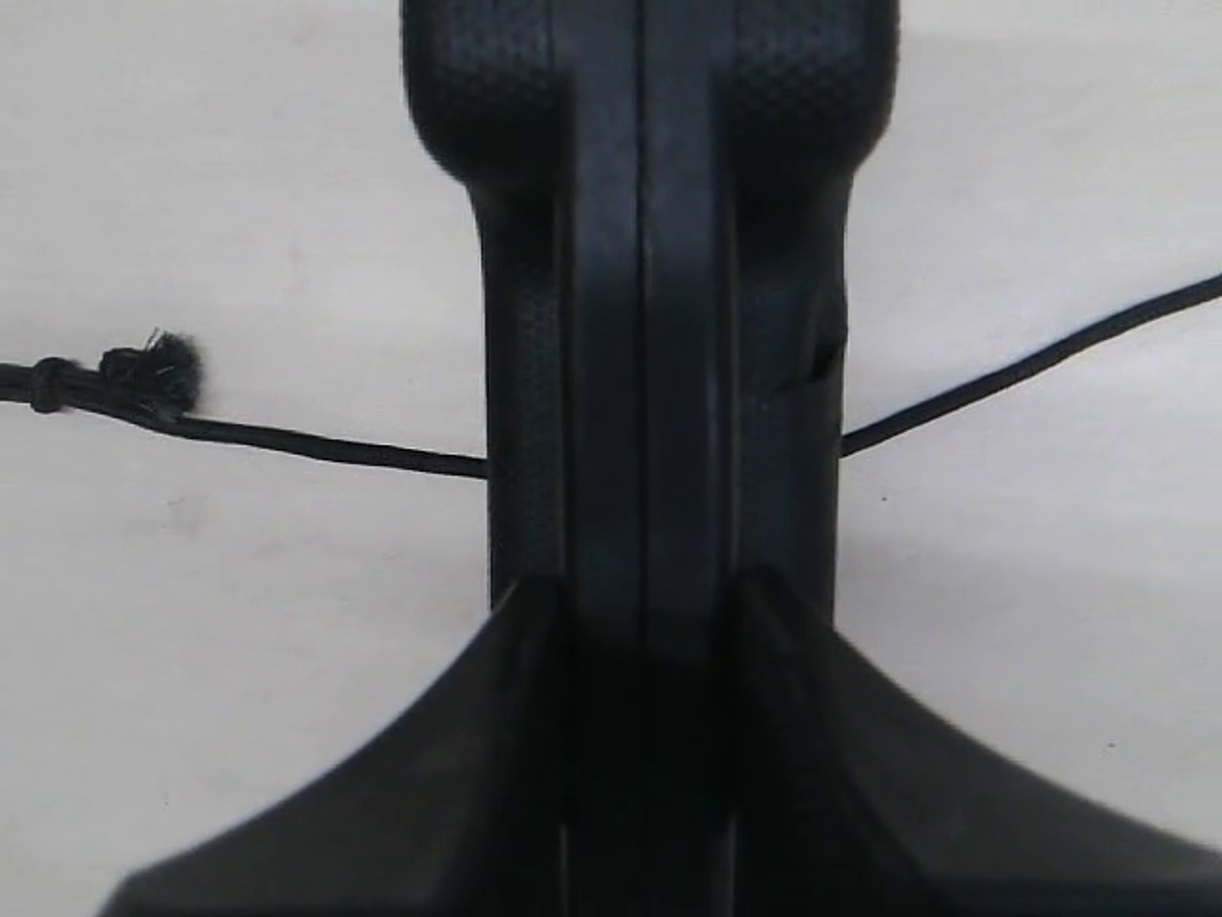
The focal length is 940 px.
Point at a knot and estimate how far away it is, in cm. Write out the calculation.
Location: (48, 371)
Edges: (42, 414), (53, 358)
Apparent size = √((53 - 42)² + (414 - 358)²) = 57 px
Actual size ≈ 2.1 cm
Distance = focal length · actual size / apparent size = 940 · 2.1 / 57 = 34.6 cm
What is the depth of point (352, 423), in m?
0.335
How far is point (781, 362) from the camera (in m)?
0.137
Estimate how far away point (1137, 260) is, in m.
0.292
